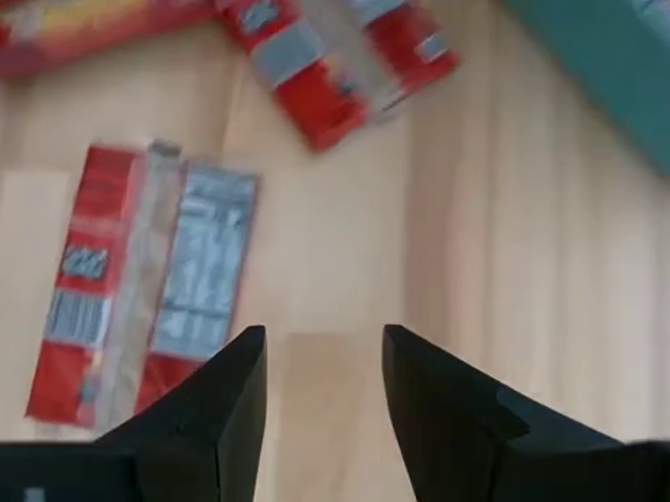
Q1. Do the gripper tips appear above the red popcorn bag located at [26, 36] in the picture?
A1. No

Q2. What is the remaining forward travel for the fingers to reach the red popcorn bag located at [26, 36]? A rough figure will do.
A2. 20 centimeters

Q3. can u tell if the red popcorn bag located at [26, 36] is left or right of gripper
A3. Left

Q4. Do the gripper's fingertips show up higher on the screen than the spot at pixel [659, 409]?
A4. Yes

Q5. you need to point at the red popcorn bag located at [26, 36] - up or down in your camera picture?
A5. Up

